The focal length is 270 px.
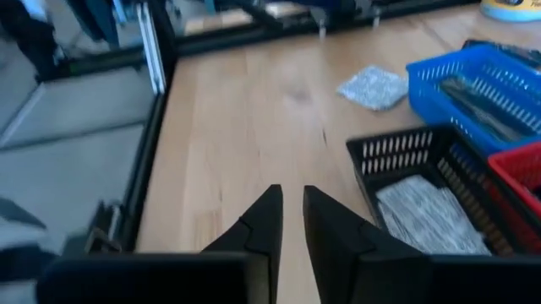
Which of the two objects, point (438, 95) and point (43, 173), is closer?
point (438, 95)

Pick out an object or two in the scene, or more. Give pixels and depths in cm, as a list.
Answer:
- crinkly packet (431, 214): 26.1 cm

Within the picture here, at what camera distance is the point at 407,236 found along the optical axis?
0.827 feet

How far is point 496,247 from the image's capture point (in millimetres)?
230

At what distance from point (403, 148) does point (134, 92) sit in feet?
7.077

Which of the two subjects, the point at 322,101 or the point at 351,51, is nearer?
the point at 322,101

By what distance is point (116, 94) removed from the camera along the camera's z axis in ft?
6.843

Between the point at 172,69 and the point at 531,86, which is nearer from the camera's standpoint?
the point at 531,86

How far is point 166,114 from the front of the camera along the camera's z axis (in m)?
0.442

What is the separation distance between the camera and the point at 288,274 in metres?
0.251

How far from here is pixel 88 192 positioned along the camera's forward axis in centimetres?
144.6

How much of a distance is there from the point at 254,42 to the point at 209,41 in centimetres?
9.2

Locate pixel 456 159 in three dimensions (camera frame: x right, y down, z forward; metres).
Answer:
(0.186, 0.009, 0.270)

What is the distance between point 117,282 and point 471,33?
0.616 m

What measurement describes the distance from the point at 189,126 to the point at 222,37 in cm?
24.5

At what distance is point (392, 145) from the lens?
28.3 centimetres

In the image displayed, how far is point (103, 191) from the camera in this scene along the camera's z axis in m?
1.440

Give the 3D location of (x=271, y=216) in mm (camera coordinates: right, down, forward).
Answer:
(1, 18, 77)
